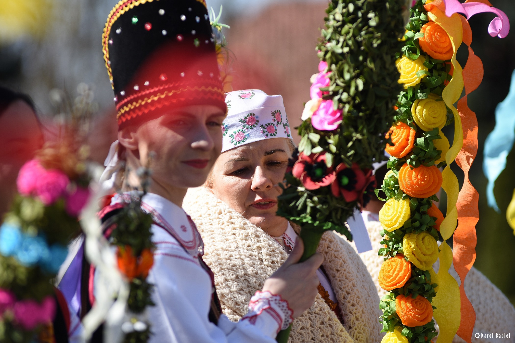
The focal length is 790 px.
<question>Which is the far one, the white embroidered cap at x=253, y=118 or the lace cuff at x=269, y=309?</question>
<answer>the white embroidered cap</answer>
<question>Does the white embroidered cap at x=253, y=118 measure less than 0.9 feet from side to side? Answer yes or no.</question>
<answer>yes</answer>
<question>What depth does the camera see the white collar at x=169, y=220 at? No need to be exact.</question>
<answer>4 feet</answer>
